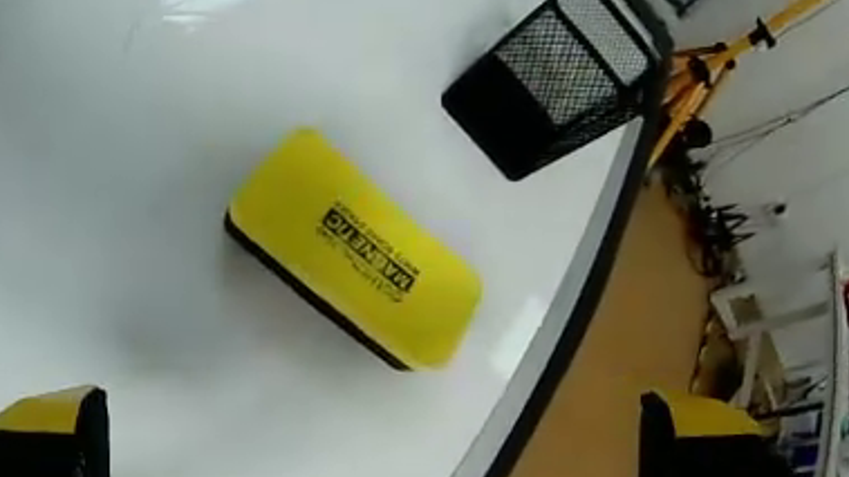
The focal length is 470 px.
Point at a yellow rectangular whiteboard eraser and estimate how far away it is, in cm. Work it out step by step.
Location: (305, 216)
Endpoints: (256, 168), (458, 346)
Apparent size = √((458 − 256)² + (346 − 168)²) = 269 px
True size ≈ 11.0 cm
Distance = focal length × true size / apparent size = 470 × 11.0 / 269 = 19.2 cm
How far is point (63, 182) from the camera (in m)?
0.162
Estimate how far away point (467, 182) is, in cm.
26.4
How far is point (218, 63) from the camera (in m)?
0.215
